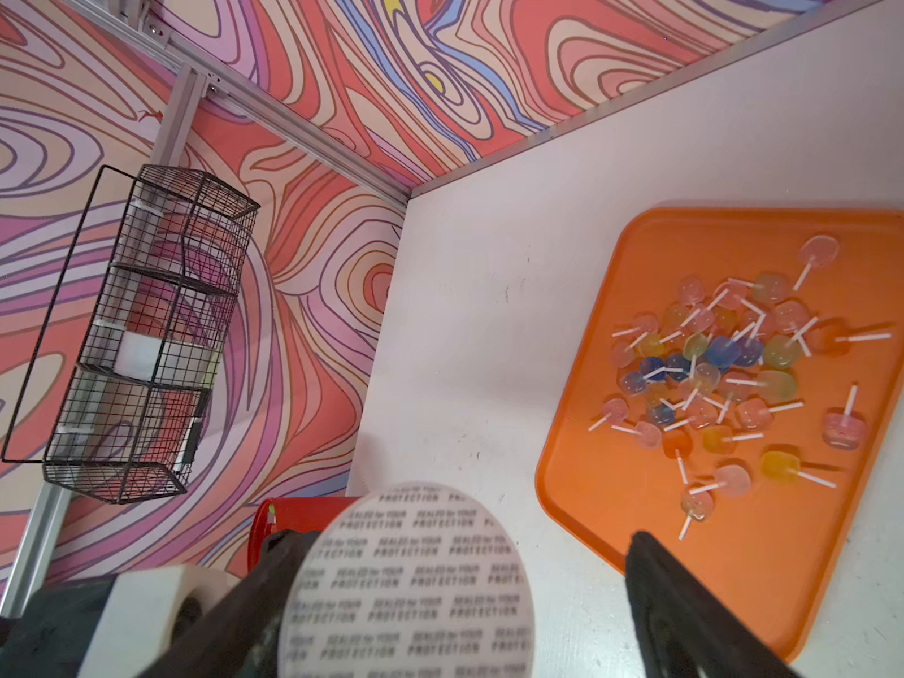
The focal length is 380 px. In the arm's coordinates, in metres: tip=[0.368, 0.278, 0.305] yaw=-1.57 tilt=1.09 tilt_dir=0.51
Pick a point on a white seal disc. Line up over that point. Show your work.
White seal disc: pixel (411, 580)
Spot straight below the gripper: (473, 554)
Error right in the image: about 0.000 m
Error up in the image: about -0.004 m
Image right, in the arm's axes = (cos(yaw), sin(yaw)) = (cos(-1.57), sin(-1.57)) = (0.001, -1.000)
Image up, in the arm's axes = (-sin(yaw), cos(yaw)) = (1.000, 0.001)
Move = error right * image right + error up * image up = 0.000 * (0.001, -1.000) + (-0.004) * (1.000, 0.001) = (-0.004, 0.000) m
Goal = tip + move = (0.368, 0.278) + (-0.004, 0.000) = (0.364, 0.278) m
Length of the move = sqrt((-0.004)^2 + 0.000^2) = 0.004 m
Already lined up (within 0.02 m)? 0.004 < 0.02, so yes
